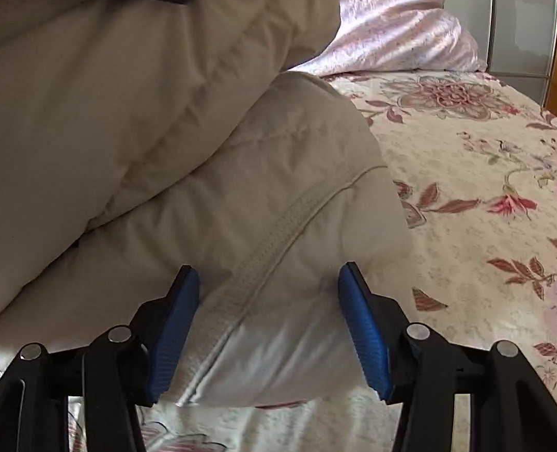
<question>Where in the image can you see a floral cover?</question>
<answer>x=504, y=218</answer>
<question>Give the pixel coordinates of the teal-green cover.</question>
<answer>No teal-green cover in view</answer>
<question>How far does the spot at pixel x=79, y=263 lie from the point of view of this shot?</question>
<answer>103 mm</answer>
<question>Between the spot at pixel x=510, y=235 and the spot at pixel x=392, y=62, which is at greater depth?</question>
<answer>The spot at pixel x=392, y=62</answer>
